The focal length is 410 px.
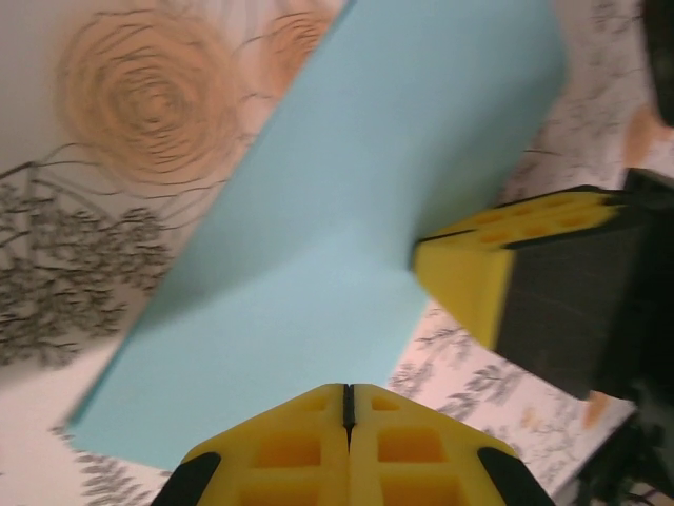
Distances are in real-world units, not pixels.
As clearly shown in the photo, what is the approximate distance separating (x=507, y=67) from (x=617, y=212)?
73mm

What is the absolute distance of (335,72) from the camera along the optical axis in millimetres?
118

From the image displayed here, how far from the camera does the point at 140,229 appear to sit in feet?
0.327

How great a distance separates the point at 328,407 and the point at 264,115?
7.5 centimetres

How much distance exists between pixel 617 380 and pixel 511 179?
89 mm

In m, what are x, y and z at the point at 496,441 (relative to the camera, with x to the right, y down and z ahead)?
(0.025, 0.031, 0.066)

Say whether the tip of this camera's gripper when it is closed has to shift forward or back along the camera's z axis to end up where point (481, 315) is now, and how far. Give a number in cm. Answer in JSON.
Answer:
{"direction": "forward", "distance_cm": 3.5}

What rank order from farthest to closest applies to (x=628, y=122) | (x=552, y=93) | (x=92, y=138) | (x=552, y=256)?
(x=628, y=122) > (x=552, y=93) > (x=552, y=256) > (x=92, y=138)

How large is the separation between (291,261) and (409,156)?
5.5cm

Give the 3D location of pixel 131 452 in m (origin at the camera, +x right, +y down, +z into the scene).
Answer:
(-0.058, 0.055, 0.113)

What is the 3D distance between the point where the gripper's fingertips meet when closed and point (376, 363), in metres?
0.068

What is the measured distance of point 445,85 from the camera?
0.143 meters

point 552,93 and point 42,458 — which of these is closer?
point 42,458

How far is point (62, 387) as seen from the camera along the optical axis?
9.9 cm

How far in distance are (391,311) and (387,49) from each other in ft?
0.298

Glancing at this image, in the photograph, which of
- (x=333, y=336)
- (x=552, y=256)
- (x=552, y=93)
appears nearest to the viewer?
(x=552, y=256)

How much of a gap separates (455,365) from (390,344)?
48mm

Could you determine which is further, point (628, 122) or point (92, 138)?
point (628, 122)

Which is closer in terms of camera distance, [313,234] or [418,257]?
[313,234]

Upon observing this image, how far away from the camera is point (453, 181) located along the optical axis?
0.516 feet

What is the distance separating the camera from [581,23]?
7.02 inches

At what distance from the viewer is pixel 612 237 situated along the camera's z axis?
11.1 cm

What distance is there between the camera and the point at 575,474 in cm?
33.1

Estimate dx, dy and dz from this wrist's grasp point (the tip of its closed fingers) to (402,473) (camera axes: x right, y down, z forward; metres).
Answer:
(0.007, -0.003, -0.035)

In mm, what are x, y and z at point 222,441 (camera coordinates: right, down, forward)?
(-19, 31, 67)

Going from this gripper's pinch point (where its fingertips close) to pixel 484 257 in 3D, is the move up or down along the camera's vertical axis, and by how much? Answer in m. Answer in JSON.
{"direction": "up", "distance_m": 0.033}

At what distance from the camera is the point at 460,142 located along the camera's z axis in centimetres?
15.5
